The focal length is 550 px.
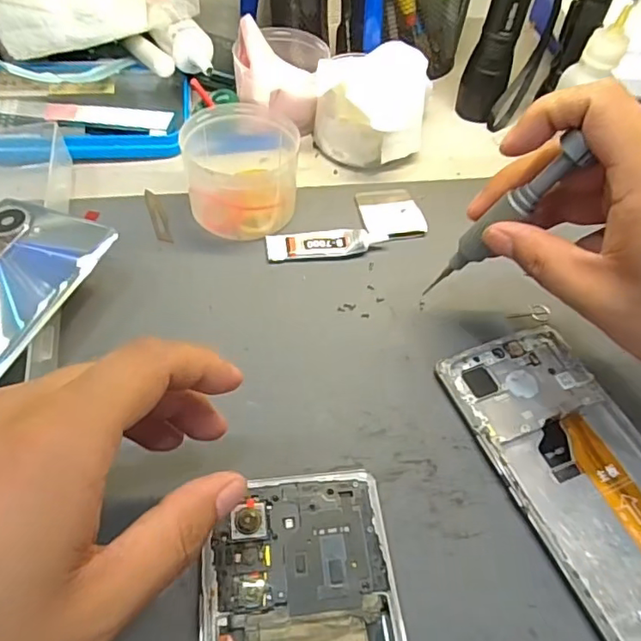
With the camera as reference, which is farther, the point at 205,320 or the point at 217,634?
the point at 205,320

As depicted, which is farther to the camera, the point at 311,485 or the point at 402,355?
the point at 402,355

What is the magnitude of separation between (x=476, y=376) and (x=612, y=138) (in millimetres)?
123

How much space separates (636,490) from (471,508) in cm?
7.5

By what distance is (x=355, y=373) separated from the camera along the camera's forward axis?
271mm

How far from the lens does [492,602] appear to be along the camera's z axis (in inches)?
8.43

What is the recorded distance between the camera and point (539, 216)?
0.253 metres

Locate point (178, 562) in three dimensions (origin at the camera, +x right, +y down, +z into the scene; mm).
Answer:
(-38, 65, 148)

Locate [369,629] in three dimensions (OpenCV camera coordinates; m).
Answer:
(0.017, 0.109, 0.194)

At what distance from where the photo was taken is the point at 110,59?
39.7cm

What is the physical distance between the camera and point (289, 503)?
222mm

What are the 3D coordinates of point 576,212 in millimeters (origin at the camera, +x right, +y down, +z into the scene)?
(114, -48, 245)

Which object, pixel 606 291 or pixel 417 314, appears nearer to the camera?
pixel 606 291

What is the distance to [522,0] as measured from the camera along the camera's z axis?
0.357 meters

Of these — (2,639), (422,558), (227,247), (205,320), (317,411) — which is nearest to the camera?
(2,639)

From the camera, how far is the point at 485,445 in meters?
0.246

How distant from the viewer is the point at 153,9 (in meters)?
0.407

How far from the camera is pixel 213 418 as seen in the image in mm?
206

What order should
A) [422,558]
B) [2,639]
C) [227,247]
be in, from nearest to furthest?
1. [2,639]
2. [422,558]
3. [227,247]

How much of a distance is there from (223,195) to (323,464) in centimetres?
16.2

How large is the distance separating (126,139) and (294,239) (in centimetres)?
13.6

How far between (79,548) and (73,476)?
1.8cm

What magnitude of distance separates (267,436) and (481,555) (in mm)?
102
